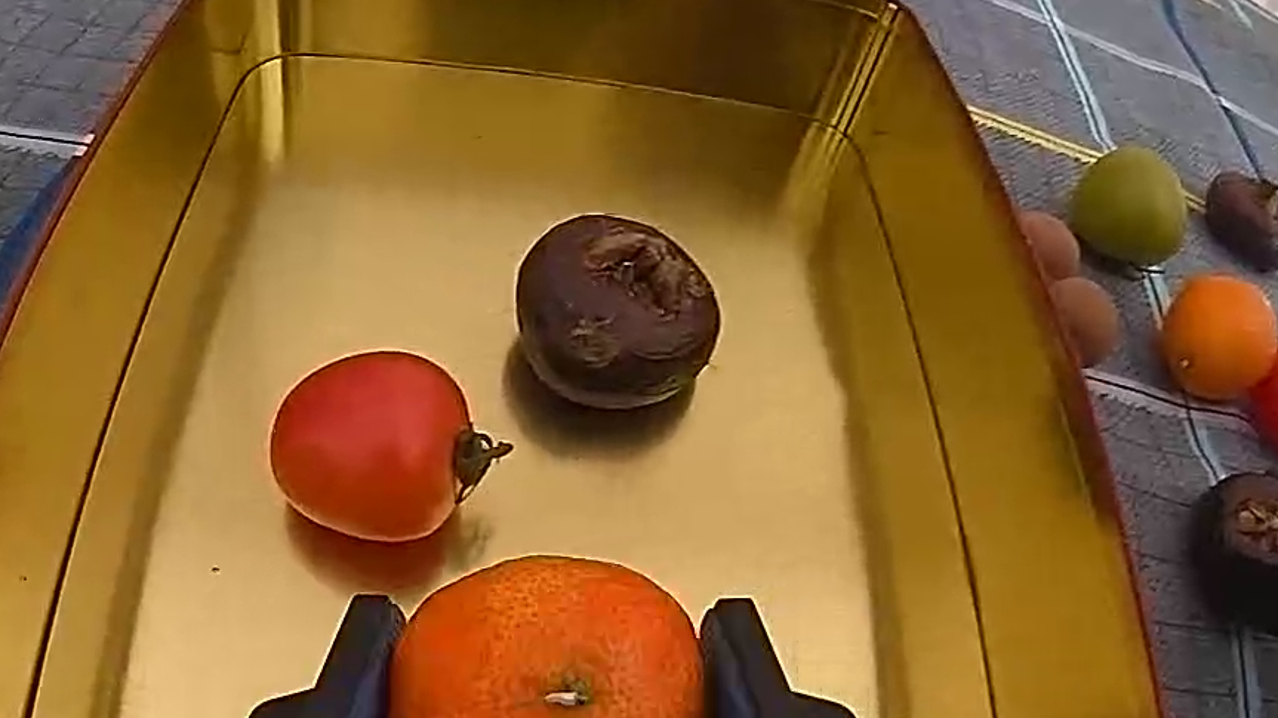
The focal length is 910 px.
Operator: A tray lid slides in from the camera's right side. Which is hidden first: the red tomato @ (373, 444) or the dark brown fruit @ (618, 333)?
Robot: the dark brown fruit
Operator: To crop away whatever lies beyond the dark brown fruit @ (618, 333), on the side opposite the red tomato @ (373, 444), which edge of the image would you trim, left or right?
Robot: right
